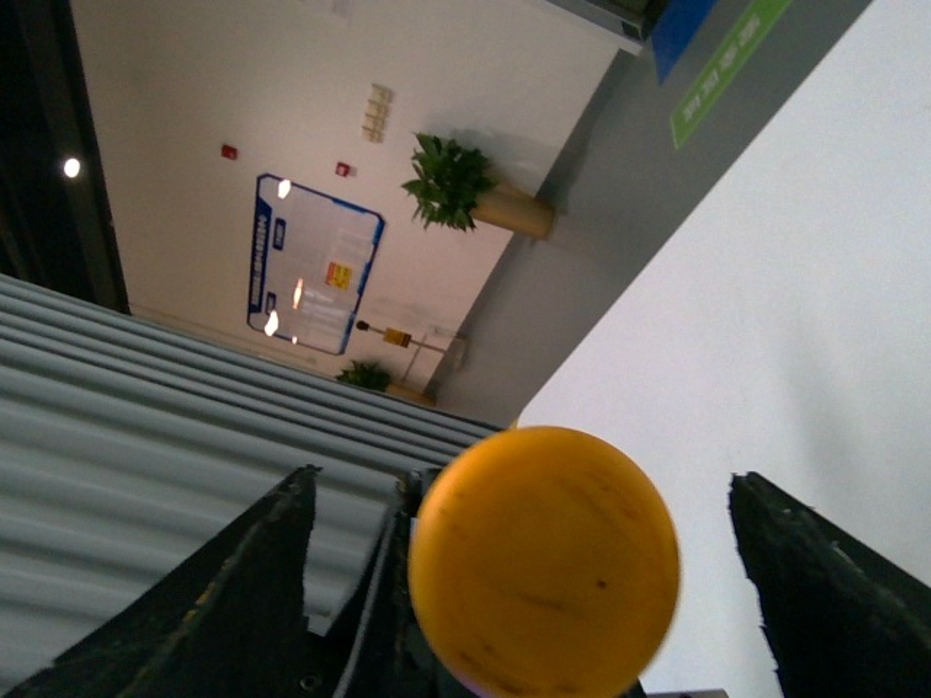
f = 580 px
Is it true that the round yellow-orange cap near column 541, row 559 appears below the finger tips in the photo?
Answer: yes
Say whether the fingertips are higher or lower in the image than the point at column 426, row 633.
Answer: higher
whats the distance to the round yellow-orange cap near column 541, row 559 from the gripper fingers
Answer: 23 millimetres
